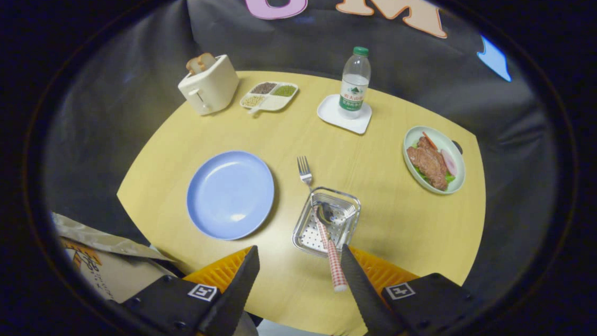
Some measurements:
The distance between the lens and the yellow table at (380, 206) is 31.7 centimetres.
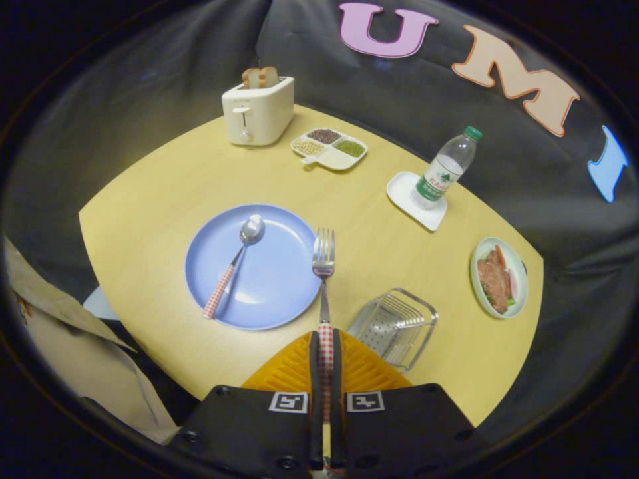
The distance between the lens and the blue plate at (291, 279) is 31.6 centimetres.
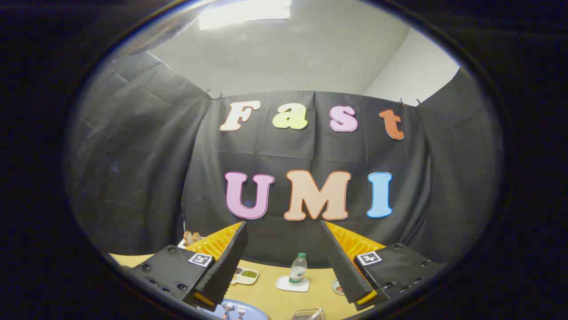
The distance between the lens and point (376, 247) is 7.7 centimetres.
